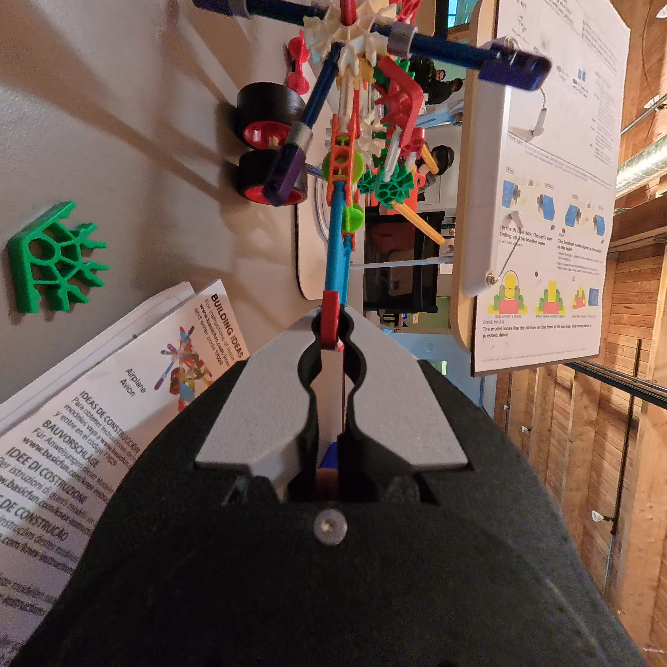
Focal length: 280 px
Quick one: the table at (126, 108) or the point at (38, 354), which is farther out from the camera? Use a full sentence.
Comparing how far the point at (38, 354) and the table at (126, 108) are from the camera, the farther is the table at (126, 108).

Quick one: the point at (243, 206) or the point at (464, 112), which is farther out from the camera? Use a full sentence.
Comparing how far the point at (464, 112) and the point at (243, 206) are from the camera, the farther is the point at (464, 112).

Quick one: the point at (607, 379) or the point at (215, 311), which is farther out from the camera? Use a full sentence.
Comparing how far the point at (215, 311) and the point at (607, 379) are from the camera, the farther is the point at (607, 379).

